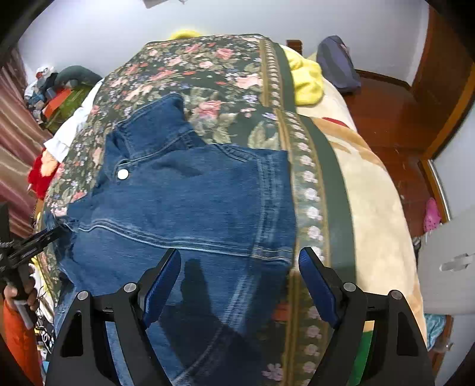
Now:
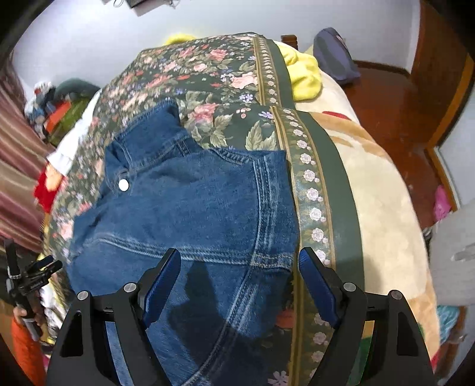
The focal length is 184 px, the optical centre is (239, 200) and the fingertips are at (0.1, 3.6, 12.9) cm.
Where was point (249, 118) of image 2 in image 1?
[254, 118]
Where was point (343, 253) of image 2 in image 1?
[338, 252]
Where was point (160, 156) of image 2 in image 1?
[163, 148]
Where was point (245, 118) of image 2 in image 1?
[250, 117]
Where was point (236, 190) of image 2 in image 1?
[240, 186]
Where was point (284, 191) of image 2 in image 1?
[286, 190]
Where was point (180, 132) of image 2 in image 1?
[184, 126]
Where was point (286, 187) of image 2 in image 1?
[288, 186]
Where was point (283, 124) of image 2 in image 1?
[286, 126]
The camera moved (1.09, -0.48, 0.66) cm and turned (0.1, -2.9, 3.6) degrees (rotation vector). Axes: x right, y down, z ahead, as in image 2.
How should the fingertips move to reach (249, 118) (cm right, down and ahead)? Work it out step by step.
In image 1: (254, 118)
Lens distortion: small
With the camera's turn undone = (254, 118) rotated by (-0.1, 2.9, -3.6) degrees = (258, 117)
Parallax in x = 258 − 249 = 9 px, too small to triangulate
Depth by eye ≈ 20.8 cm
Right of the camera ≈ 1.2 cm
Down from the camera ≈ -10.0 cm
Offset = (right, down, depth) − fingertips = (1.2, -10.0, 20.8) − (0.1, 3.6, 12.9) = (1.1, -13.6, 7.9) cm
Between the fingers? no
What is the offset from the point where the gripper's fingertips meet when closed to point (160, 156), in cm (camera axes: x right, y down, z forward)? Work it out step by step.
In image 1: (163, 148)
Lens distortion: small
With the camera's turn undone = (163, 148) rotated by (-0.1, 2.9, -3.6) degrees = (171, 154)
Parallax in x = 171 − 160 = 11 px
Pixels from centre = 171 − 239 = -68 px
Depth = (focal length × move right − pixels from centre × move ahead) ÷ parallax = (184 × 1.09 − (-68) × 0.66) ÷ 11 = (200.56 − (-44.88)) ÷ 11 = 245.44 ÷ 11 = 22.3 cm
Right of the camera ≈ -10.6 cm
Down from the camera ≈ -5.8 cm
Offset = (right, down, depth) − fingertips = (-10.6, -5.8, 22.3) − (0.1, 3.6, 12.9) = (-10.7, -9.4, 9.4) cm
Between the fingers? no
